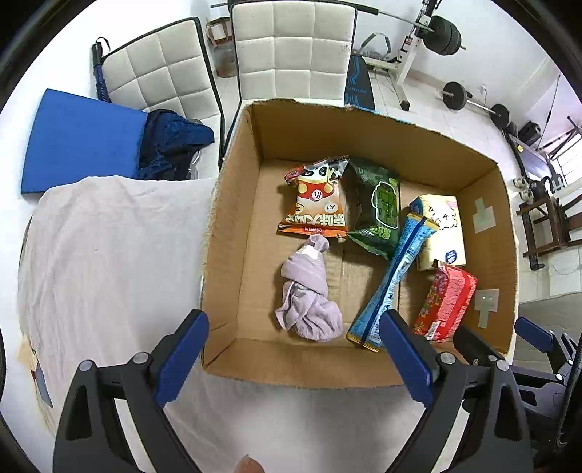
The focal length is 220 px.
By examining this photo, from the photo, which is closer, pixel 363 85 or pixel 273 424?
pixel 273 424

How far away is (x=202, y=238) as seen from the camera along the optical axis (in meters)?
0.25

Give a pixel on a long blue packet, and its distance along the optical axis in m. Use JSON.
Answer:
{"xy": [392, 279], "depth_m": 0.205}

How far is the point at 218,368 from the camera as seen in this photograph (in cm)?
13.7

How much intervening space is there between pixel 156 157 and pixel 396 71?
1.68 meters

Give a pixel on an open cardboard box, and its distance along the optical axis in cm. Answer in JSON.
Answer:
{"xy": [232, 218], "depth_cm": 19.2}

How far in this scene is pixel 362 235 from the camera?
21.5 centimetres

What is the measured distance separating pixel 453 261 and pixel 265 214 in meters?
0.22

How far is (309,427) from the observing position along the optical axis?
201 millimetres

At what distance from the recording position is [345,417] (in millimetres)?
206

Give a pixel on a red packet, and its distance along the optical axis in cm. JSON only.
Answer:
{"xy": [445, 301], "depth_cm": 19.0}

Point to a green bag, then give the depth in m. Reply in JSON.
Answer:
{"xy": [381, 207], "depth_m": 0.214}

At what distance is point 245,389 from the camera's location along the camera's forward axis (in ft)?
0.69

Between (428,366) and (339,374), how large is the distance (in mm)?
102

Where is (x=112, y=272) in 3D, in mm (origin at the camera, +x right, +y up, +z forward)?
(-250, -37, 230)

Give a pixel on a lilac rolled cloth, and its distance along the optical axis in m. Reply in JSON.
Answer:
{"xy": [307, 294], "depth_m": 0.196}

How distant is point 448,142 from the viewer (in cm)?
18.3

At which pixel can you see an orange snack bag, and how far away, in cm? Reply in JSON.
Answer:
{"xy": [316, 200], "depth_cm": 21.7}

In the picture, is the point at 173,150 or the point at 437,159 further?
the point at 173,150

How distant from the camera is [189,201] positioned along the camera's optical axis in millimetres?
258

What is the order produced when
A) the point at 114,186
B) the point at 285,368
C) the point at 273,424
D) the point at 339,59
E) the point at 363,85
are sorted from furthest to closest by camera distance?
1. the point at 363,85
2. the point at 339,59
3. the point at 114,186
4. the point at 273,424
5. the point at 285,368

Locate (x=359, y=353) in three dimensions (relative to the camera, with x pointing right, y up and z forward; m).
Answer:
(0.068, -0.111, 0.206)

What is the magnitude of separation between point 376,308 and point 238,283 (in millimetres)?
143
